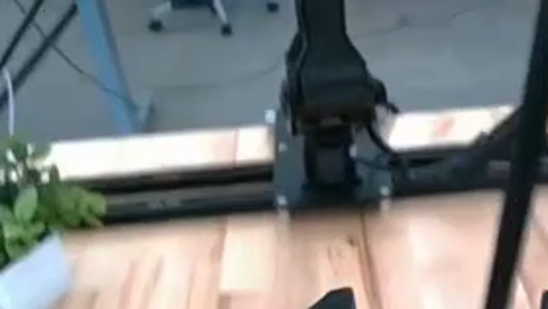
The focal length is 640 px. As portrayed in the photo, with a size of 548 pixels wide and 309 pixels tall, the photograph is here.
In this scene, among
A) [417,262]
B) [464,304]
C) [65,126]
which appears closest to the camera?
[464,304]

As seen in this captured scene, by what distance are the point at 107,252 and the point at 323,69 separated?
280mm

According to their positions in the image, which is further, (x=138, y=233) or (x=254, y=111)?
(x=254, y=111)

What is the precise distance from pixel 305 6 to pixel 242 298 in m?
0.265

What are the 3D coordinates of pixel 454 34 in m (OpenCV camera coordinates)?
(0.909, -0.606, 3.152)

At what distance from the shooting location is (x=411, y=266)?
58.7 cm

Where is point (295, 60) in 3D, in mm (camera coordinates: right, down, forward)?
(23, -88, 615)

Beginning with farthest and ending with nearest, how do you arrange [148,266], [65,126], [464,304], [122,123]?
1. [65,126]
2. [122,123]
3. [148,266]
4. [464,304]

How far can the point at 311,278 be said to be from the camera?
593mm

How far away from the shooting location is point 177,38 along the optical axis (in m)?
3.422

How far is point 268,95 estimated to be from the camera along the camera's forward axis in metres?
2.806

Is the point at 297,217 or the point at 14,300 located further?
the point at 297,217

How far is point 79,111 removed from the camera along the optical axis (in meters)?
2.731

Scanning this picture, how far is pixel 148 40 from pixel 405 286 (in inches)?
119.07

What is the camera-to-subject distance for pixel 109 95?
2.386 metres

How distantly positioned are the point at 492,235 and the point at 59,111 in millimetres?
2396

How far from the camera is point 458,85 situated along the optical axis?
8.845 ft

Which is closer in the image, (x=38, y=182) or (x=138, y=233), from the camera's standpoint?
(x=38, y=182)

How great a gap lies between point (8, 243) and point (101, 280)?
119 mm

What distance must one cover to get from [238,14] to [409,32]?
97.1 cm

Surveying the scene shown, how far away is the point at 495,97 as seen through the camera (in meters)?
2.576

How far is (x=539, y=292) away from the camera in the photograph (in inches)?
20.99

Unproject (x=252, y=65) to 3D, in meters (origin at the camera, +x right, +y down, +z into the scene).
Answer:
(-0.085, -0.406, 3.077)
